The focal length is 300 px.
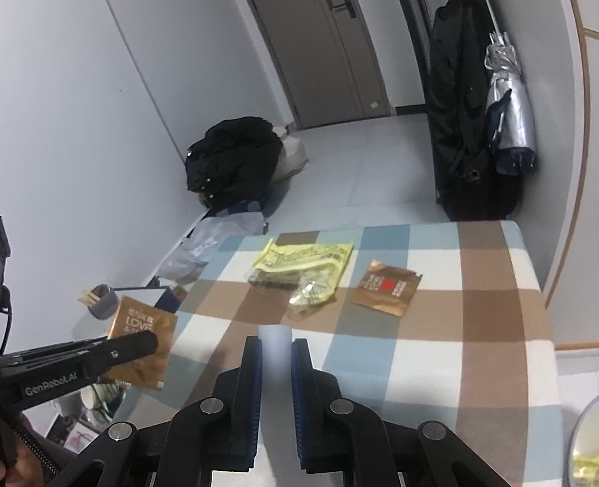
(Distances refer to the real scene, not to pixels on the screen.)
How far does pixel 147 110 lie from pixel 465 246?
4.479 ft

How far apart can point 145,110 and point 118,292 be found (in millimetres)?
814

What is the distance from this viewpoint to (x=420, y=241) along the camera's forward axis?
1.143 feet

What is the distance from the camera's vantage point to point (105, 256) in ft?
3.162

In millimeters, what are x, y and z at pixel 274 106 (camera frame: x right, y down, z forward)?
(-191, -1172, 2370)

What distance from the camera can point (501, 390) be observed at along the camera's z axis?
0.590 feet

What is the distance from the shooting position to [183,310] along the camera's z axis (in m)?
0.379

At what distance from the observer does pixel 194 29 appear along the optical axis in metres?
1.436

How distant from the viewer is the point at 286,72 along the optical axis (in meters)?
2.277

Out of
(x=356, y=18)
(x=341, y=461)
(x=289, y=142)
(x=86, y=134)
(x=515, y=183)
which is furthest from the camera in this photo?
(x=356, y=18)

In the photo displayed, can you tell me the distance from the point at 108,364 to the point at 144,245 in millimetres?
1136

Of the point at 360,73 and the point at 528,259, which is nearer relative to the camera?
the point at 528,259

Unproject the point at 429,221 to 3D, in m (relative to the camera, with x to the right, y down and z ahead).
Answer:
(0.484, -0.087, 1.047)

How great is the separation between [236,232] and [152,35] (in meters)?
1.156

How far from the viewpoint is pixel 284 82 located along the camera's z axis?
2.328m

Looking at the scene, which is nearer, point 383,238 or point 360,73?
point 383,238

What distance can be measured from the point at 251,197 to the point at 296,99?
1.591m

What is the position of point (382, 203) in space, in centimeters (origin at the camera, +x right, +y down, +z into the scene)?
(35.3, -17.3, 123.8)

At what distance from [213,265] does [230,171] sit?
822mm

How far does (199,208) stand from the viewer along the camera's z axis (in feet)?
4.818

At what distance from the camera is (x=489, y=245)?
303 mm

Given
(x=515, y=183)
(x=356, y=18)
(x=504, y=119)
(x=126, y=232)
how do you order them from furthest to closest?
1. (x=356, y=18)
2. (x=126, y=232)
3. (x=515, y=183)
4. (x=504, y=119)
